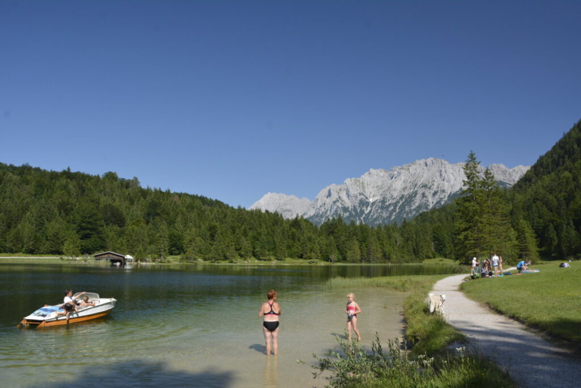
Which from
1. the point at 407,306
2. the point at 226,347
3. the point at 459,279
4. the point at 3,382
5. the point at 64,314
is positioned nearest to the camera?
the point at 3,382

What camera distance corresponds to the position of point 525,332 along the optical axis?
1742 centimetres

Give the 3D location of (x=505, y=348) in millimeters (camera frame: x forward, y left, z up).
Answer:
(14508, -7411, -5335)

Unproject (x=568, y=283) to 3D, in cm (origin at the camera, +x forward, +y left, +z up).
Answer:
(2820, -1867, -603)

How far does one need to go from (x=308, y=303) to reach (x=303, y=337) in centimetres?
1562

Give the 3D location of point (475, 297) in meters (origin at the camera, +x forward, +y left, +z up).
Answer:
(31.12, -13.67, -7.67)

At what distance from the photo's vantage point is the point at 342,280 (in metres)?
61.2

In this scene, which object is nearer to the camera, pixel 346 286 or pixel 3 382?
pixel 3 382

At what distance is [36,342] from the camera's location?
21312 millimetres

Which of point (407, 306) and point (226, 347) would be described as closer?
point (226, 347)

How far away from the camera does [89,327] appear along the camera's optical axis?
26.0 m

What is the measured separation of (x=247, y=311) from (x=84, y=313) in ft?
38.8

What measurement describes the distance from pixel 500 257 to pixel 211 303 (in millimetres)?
58690

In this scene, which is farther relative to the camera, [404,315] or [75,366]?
[404,315]

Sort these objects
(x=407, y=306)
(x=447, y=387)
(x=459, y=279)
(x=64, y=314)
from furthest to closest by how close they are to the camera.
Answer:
(x=459, y=279)
(x=407, y=306)
(x=64, y=314)
(x=447, y=387)

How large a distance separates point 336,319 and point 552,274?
20051mm

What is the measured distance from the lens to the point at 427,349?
15.7 metres

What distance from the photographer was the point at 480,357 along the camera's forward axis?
1177cm

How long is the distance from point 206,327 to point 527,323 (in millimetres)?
17480

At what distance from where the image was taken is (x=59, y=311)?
26.2 m

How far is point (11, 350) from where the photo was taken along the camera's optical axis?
1945 centimetres

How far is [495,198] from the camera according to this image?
2985 inches

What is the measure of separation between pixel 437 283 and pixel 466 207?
27135mm
